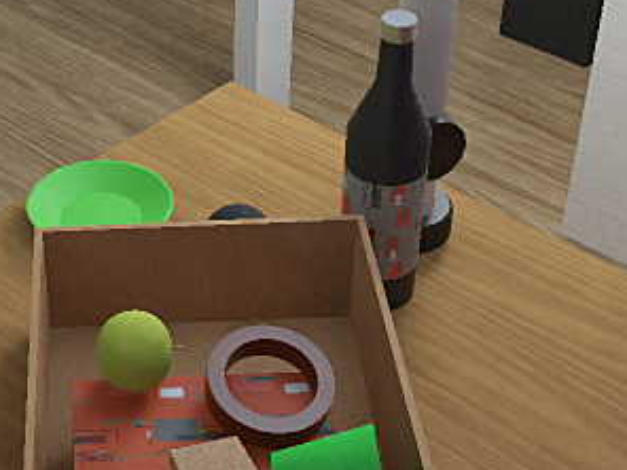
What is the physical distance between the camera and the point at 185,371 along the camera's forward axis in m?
1.28

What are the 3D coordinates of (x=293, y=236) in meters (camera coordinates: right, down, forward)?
(-0.019, 0.001, 1.285)

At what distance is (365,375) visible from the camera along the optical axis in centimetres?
128.0

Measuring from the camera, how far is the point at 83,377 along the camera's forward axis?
126.5 centimetres

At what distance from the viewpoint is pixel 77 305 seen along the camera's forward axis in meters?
1.30

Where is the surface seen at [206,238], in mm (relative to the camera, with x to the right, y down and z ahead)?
(-98, 3, 1273)

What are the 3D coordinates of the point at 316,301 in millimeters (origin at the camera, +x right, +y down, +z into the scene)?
(2, 63, 1337)

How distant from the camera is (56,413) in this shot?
1.23m

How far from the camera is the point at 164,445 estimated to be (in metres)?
1.11

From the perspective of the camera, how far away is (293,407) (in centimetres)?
115.2

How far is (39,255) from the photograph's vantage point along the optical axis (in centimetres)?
121.7

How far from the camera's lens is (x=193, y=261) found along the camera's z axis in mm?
1288
